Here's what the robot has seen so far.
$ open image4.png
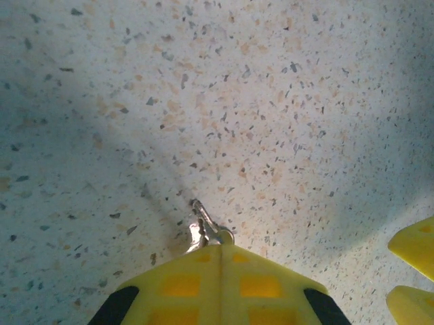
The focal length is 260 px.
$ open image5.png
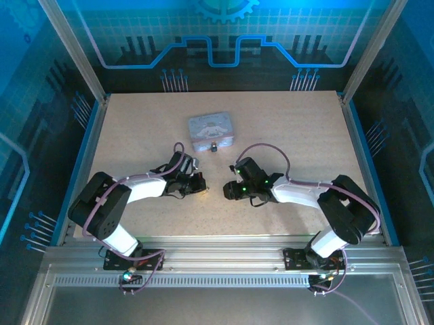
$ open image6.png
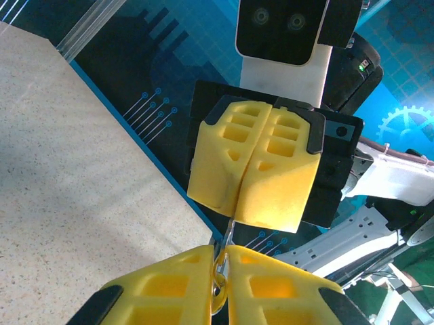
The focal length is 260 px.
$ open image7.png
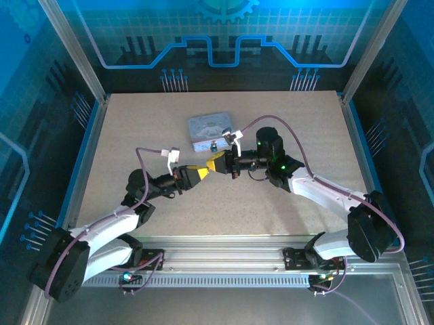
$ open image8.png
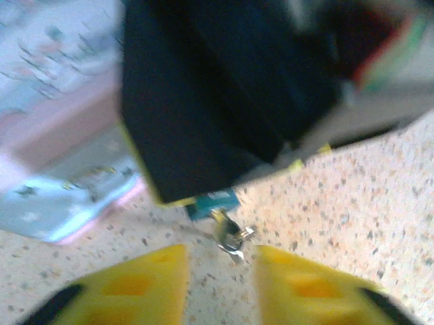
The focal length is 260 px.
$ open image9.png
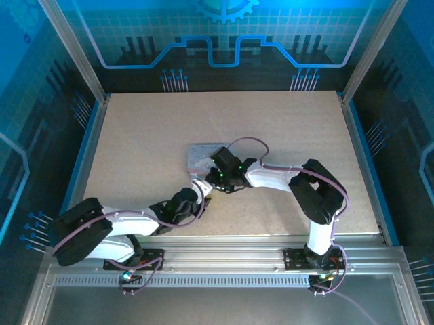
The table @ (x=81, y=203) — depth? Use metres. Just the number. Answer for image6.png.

0.413

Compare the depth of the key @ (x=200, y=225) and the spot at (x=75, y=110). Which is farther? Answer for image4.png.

key @ (x=200, y=225)

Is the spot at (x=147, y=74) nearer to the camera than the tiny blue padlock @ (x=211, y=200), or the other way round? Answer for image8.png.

spot at (x=147, y=74)

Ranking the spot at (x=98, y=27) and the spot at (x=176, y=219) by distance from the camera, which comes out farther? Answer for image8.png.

spot at (x=176, y=219)

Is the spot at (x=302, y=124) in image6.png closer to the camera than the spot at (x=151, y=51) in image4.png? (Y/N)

N

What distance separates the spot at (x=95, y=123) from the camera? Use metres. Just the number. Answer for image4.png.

0.075

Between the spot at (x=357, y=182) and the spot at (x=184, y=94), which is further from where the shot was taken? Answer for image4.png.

spot at (x=357, y=182)

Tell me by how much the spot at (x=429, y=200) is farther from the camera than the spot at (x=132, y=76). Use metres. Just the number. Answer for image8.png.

0.065

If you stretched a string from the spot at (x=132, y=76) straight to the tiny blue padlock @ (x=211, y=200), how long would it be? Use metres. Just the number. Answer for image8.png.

0.055

